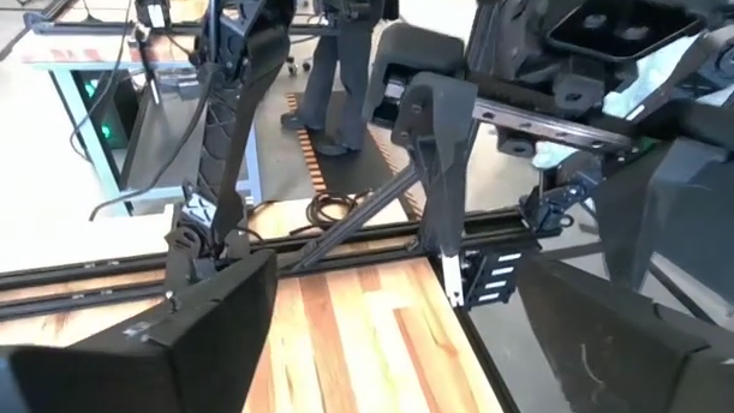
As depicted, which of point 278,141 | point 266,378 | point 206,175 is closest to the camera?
point 206,175

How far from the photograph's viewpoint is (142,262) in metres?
0.60

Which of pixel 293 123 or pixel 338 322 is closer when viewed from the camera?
pixel 338 322

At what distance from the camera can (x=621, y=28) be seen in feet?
0.54

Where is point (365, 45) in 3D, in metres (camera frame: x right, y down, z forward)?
(-0.005, -0.632, 1.522)

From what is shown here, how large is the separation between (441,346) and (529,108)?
449mm

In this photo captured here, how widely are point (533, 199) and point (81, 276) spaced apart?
0.78m

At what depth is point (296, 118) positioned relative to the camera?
243.9 centimetres

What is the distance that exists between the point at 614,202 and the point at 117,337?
8.69 inches

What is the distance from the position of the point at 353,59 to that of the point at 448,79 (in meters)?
1.51

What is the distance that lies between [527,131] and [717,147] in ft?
0.27

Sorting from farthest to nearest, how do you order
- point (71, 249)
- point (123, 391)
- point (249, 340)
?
point (71, 249)
point (249, 340)
point (123, 391)

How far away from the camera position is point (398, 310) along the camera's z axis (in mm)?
606

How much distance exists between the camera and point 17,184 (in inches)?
73.14

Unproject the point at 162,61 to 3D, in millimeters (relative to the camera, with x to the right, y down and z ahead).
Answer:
(-671, -475, 1265)

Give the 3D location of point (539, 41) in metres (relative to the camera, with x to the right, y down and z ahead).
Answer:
(0.081, -0.078, 0.183)

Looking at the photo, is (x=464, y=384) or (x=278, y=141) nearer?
(x=464, y=384)

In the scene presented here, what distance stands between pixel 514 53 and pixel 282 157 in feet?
7.02

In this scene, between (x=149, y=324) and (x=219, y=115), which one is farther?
(x=219, y=115)

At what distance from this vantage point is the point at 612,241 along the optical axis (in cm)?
19.1

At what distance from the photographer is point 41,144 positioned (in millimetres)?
2107

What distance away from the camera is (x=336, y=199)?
0.74 metres

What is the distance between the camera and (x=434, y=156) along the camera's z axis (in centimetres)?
19.4
